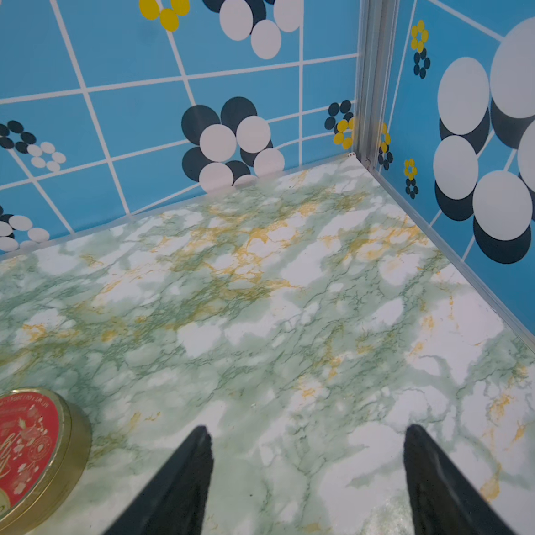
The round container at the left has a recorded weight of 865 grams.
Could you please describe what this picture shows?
A gripper's two dark fingers reach over a green, white and gold marble-patterned surface with a round red and gold tin at the left, enclosed by blue panels with flower designs.
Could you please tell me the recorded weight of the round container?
865 grams
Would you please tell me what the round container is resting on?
The round tin is resting on the marble-patterned surface.
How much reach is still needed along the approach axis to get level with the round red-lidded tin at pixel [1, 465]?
Approx. 84 mm.
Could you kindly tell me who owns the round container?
I'm sorry, but I can't tell who owns it from the photo.
